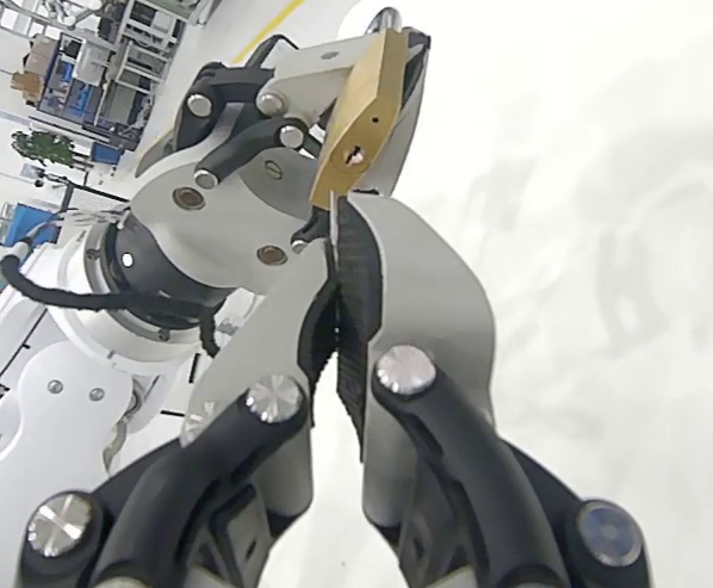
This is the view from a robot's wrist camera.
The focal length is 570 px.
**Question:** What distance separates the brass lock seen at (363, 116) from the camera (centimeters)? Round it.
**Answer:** 16 centimeters.

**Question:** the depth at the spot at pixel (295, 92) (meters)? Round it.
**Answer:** 0.18 meters, roughly.

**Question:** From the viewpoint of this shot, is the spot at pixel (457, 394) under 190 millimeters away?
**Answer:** yes

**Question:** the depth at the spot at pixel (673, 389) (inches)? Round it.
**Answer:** The camera is 10 inches from the spot at pixel (673, 389).

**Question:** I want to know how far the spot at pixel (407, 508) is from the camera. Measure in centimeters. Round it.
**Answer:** Maybe 9 centimeters.

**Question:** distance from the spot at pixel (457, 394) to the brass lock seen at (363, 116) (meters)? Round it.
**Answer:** Straight line: 0.10 meters.

